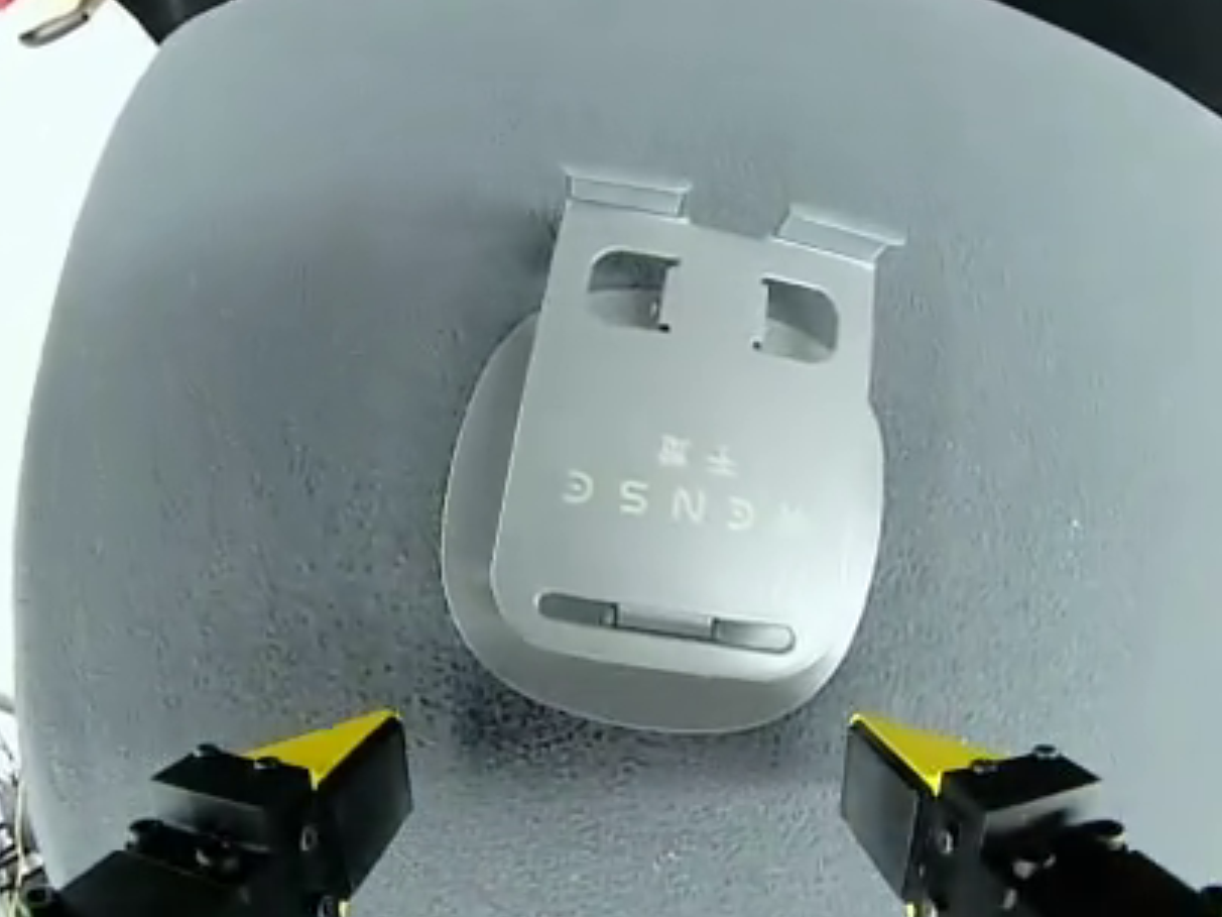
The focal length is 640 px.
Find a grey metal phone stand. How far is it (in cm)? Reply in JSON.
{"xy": [669, 497], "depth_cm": 10.2}
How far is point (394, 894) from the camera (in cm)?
11.2
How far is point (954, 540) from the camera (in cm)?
12.2
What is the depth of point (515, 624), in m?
0.100
